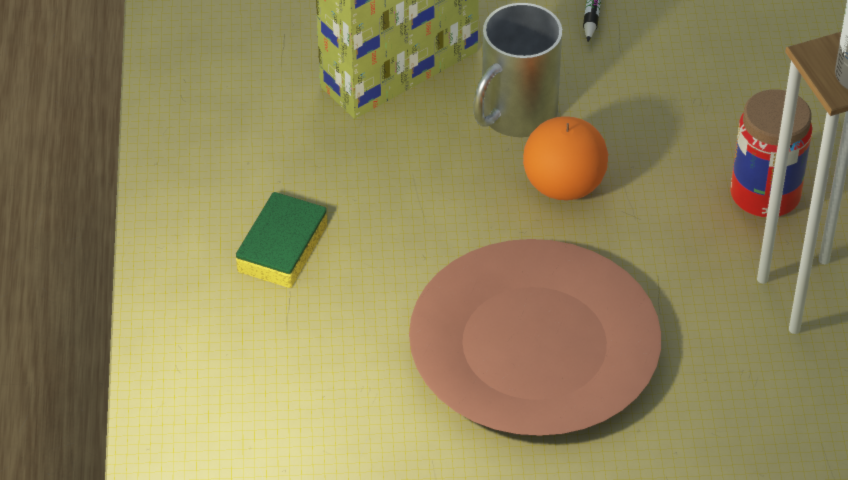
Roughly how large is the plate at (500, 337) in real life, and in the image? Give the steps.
Physical size: about 23.6 cm
Edge pixels: (409, 337), (660, 337)
Size in pixels = 660 - 409 = 251 px
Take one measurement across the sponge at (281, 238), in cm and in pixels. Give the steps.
Physical size: about 6.3 cm
Edge pixels: (254, 223), (309, 255)
Size in pixels = sqrt((309 - 254)^2 + (255 - 223)^2) = 64 px
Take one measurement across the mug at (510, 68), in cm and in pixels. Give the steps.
Physical size: about 7.7 cm
Edge pixels: (482, 67), (559, 72)
Size in pixels = sqrt((559 - 482)^2 + (72 - 67)^2) = 77 px
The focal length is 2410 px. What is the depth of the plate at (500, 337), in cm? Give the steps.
Distance from the camera = focal length * physical size / size in pixels = 2410 * 23.6 / 251 = 226.6 cm
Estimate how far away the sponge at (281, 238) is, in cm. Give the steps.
Distance from the camera = focal length * physical size / size in pixels = 2410 * 6.3 / 64 = 237.2 cm
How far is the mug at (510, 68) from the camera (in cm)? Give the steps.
Distance from the camera = focal length * physical size / size in pixels = 2410 * 7.7 / 77 = 241.0 cm
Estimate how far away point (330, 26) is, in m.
2.423
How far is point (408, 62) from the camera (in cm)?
248.1
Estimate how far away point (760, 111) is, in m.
2.323
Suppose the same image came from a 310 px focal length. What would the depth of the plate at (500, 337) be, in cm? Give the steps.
Distance from the camera = focal length * physical size / size in pixels = 310 * 23.6 / 251 = 29.1 cm
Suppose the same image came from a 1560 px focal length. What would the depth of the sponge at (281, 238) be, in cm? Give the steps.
Distance from the camera = focal length * physical size / size in pixels = 1560 * 6.3 / 64 = 153.6 cm
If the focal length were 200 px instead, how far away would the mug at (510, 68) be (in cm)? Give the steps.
Distance from the camera = focal length * physical size / size in pixels = 200 * 7.7 / 77 = 20.0 cm
